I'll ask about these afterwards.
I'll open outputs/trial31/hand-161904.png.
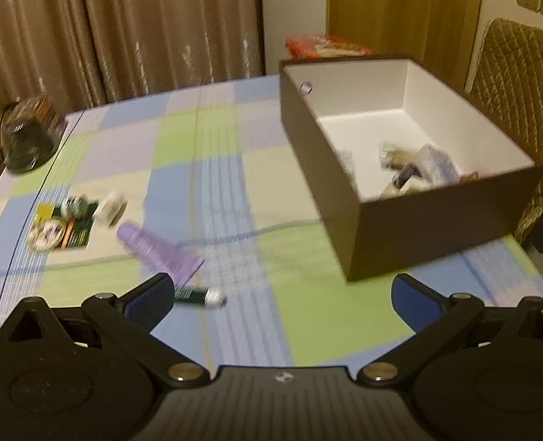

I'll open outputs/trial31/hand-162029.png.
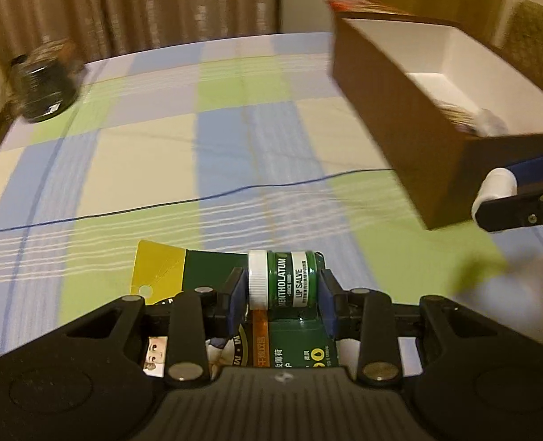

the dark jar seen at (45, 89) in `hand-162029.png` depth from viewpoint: 0.42m
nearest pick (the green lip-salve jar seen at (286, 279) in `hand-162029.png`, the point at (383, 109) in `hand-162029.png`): The green lip-salve jar seen at (286, 279) in `hand-162029.png`
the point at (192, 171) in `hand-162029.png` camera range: 0.37m
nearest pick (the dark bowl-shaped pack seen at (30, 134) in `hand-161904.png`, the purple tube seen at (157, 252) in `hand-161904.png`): The purple tube
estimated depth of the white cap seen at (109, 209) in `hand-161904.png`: 0.40m
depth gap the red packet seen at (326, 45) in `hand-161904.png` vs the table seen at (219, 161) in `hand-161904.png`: 0.10m
